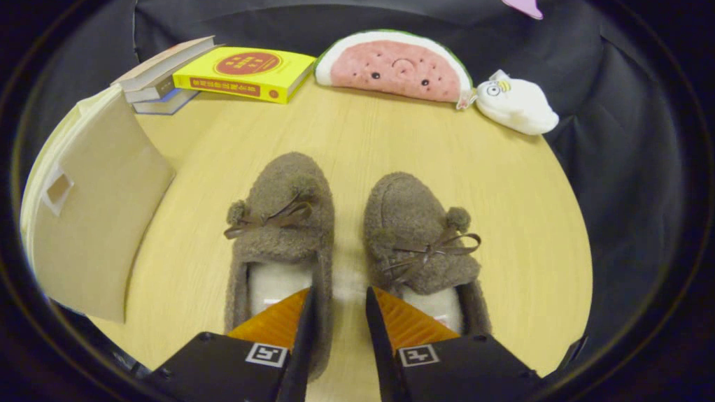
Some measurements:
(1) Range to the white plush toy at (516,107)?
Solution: 0.322 m
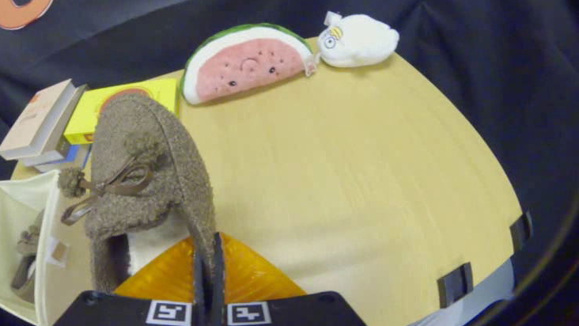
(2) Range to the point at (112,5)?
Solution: 0.457 m
